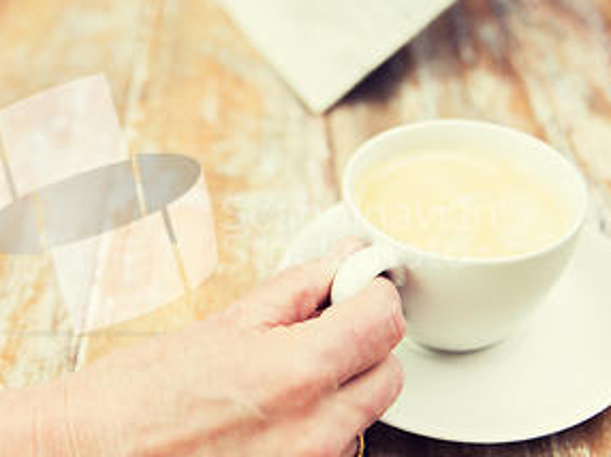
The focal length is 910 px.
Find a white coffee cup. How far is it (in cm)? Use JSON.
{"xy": [460, 280], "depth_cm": 33.8}
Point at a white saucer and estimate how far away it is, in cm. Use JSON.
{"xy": [528, 359], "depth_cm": 37.6}
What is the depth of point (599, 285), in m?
0.402
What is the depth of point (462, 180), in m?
0.392
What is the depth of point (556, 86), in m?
0.551
